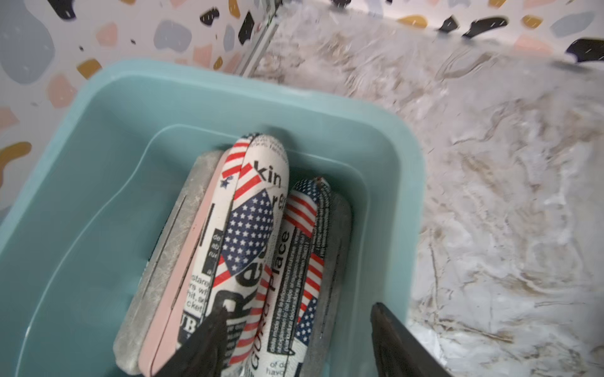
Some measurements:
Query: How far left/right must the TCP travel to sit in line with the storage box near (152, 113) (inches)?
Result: left: 4.6 inches
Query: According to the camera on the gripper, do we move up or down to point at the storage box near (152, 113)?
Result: up
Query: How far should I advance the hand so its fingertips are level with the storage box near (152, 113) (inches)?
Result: 4.6 inches
